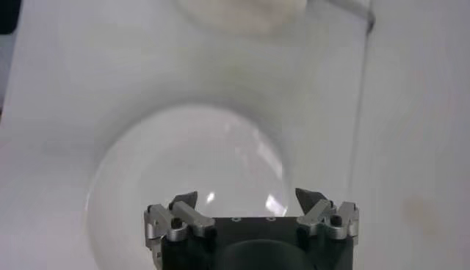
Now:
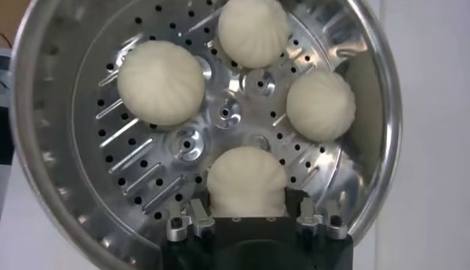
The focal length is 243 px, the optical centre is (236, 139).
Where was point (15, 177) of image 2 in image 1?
out of view
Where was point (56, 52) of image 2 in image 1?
out of view
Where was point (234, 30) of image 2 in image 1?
out of view
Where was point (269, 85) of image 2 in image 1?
out of view
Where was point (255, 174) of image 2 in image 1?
out of view
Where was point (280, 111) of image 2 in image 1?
out of view
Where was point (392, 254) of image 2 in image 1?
[372, 101]
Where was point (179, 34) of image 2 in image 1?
out of view
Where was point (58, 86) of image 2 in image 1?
out of view
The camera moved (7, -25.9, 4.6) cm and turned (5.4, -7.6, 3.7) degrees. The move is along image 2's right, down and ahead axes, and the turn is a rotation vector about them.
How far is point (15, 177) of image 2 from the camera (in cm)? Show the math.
In image 1: out of view, so can't triangulate
Depth by eye ~ 33.0 cm
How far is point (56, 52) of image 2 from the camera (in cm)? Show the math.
In image 1: out of view, so can't triangulate
Depth by eye ~ 18.0 cm
